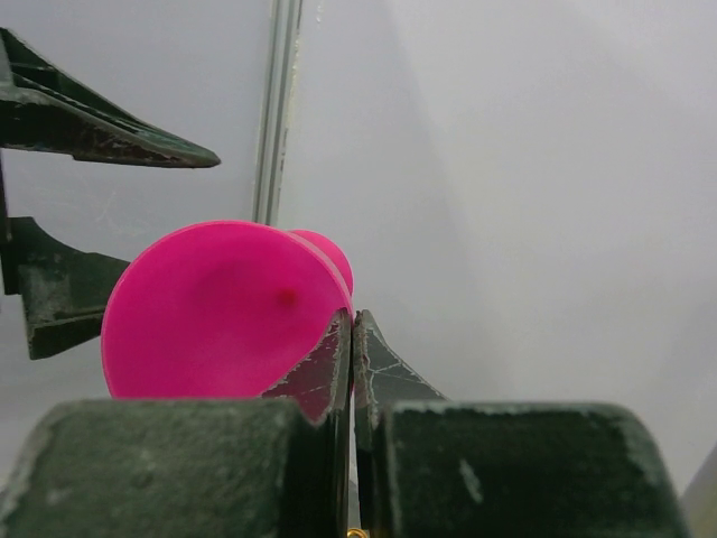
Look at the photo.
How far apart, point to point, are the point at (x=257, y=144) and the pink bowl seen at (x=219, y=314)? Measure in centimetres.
61.8 cm
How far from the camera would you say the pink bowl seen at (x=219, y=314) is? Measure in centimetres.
16.6 cm
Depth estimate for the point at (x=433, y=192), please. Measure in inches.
20.3 in
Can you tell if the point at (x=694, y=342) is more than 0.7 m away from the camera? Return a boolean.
False
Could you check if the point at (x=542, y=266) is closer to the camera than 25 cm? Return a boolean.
False
